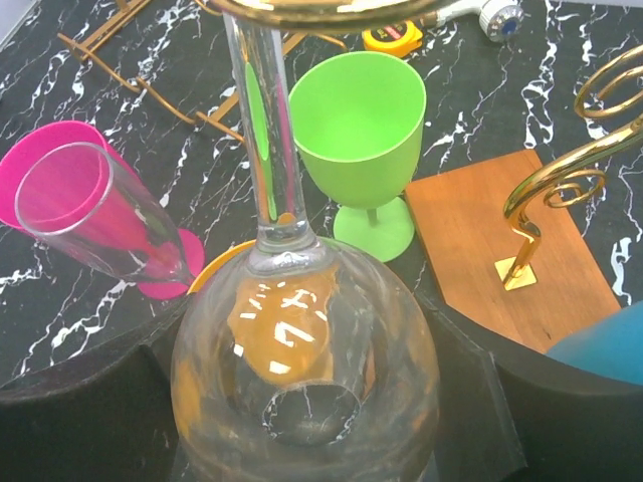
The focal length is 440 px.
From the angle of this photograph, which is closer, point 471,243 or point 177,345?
point 177,345

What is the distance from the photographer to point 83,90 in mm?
558

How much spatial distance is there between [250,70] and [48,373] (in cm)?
6.8

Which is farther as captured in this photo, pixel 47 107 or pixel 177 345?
pixel 47 107

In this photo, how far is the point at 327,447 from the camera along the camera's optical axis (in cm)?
8.5

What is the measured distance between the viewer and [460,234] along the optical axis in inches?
14.48

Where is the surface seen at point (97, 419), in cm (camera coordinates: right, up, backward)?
(-3.7, -3.0, -7.2)

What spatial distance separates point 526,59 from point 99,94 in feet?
1.658

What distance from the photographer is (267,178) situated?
0.087 metres

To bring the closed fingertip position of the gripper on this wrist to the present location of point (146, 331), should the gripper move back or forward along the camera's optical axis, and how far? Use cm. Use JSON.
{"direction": "back", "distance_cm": 4.4}

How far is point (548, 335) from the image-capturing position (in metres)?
0.323

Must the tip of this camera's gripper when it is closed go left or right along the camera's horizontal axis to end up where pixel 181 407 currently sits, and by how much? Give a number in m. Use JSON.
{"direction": "left", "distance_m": 0.027}

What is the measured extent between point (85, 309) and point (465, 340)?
0.420m

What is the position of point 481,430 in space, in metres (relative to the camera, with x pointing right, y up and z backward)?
(0.032, -0.038, -0.088)

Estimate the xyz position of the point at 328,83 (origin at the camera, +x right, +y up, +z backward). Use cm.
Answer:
(0.4, 10.1, -28.1)

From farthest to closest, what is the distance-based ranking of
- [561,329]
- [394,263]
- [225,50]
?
[225,50]
[394,263]
[561,329]

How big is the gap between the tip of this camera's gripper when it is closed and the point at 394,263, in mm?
249

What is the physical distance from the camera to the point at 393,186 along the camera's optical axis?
0.278m

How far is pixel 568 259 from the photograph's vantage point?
0.344 meters

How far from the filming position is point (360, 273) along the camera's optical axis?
0.094 meters

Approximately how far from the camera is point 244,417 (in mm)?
85

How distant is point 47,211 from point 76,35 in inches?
20.06

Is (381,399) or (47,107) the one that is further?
(47,107)

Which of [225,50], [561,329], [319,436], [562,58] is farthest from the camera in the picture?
[225,50]

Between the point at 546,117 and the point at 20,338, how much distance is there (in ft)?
1.833

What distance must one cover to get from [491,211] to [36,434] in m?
0.368

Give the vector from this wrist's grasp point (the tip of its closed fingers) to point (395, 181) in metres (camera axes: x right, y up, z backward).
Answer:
(0.050, 0.058, -0.124)
